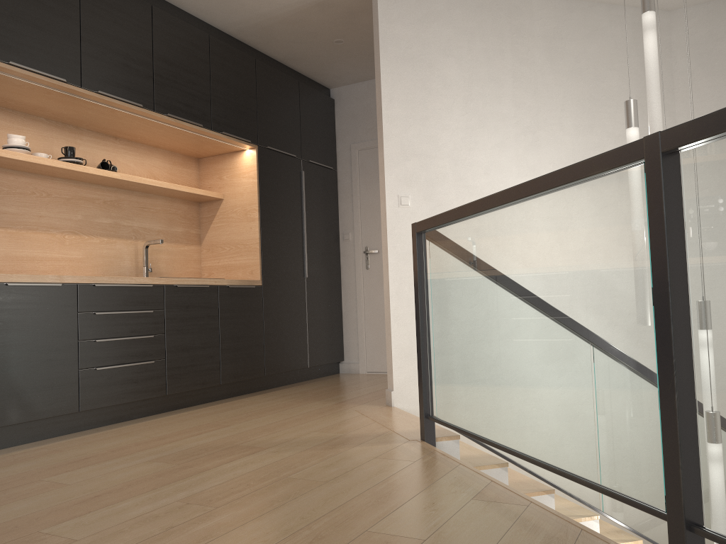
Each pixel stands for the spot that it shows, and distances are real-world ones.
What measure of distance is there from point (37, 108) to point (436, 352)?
2.80 metres

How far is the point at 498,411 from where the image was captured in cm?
223

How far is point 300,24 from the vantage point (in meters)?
4.61

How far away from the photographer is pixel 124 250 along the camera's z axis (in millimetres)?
4431

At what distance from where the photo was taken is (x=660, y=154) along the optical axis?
1.43m

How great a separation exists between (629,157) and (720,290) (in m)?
0.40

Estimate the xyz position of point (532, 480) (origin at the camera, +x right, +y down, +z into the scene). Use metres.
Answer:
(0.88, 1.08, 3.24)

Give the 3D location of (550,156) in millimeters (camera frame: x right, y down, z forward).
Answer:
(1270, -780, 4259)

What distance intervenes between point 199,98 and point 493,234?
9.32ft

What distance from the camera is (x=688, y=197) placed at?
139cm

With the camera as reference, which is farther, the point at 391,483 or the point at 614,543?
the point at 391,483

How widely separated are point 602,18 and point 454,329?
10.1ft

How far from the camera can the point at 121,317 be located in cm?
365

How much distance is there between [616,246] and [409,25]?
2.86 metres

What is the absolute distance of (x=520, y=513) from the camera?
1.85m

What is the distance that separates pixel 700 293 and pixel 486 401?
3.56ft

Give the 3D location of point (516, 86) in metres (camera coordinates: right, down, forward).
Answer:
(1.03, -1.25, 4.22)

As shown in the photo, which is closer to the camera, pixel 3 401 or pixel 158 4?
pixel 3 401

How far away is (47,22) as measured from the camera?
334cm

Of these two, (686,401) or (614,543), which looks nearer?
(686,401)

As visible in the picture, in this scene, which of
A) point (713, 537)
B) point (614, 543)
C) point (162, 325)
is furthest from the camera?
point (162, 325)

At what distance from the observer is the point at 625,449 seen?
160 cm

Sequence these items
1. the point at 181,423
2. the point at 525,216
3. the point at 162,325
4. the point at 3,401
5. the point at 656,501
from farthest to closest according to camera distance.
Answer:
the point at 162,325, the point at 181,423, the point at 3,401, the point at 525,216, the point at 656,501
